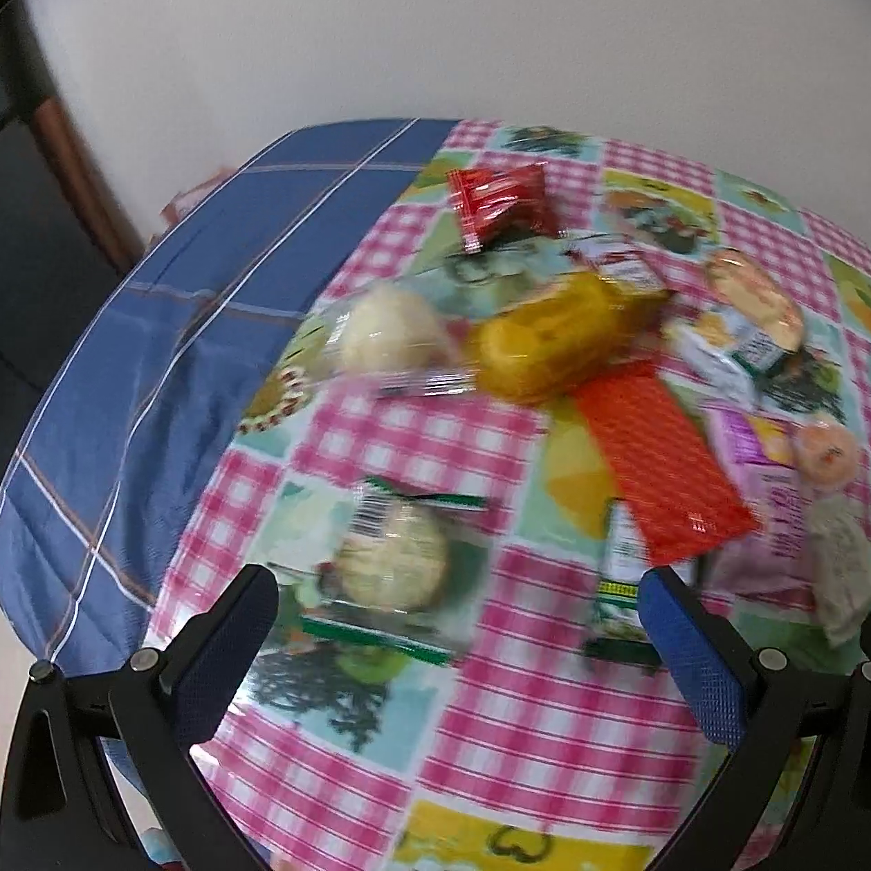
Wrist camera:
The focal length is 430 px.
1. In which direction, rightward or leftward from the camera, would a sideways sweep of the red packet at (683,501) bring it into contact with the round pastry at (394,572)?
leftward
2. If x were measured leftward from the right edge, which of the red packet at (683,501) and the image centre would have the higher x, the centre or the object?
the centre
